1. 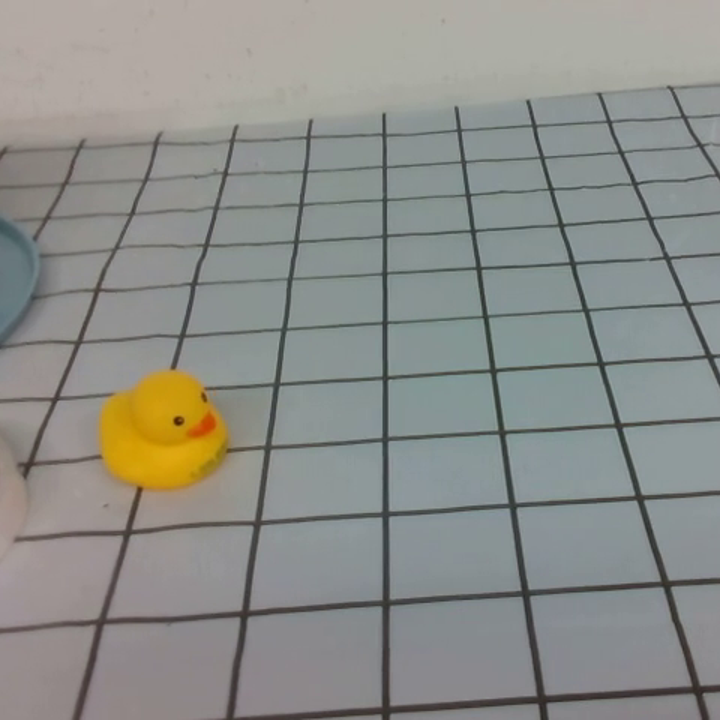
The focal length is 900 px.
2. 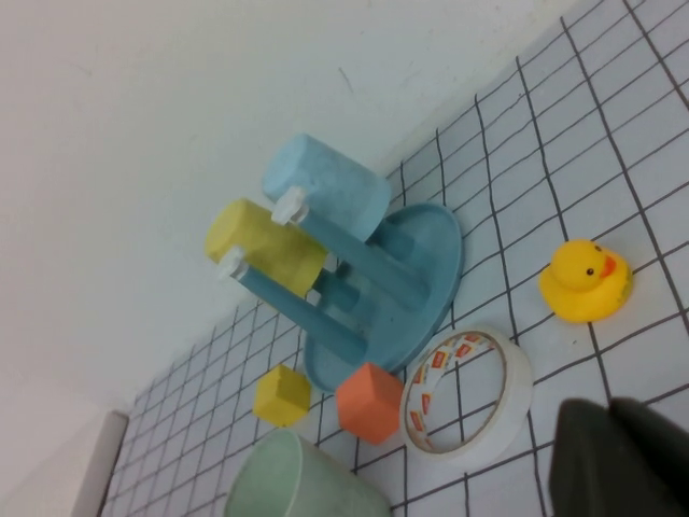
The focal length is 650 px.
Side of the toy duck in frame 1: left.
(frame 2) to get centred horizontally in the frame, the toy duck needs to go left.
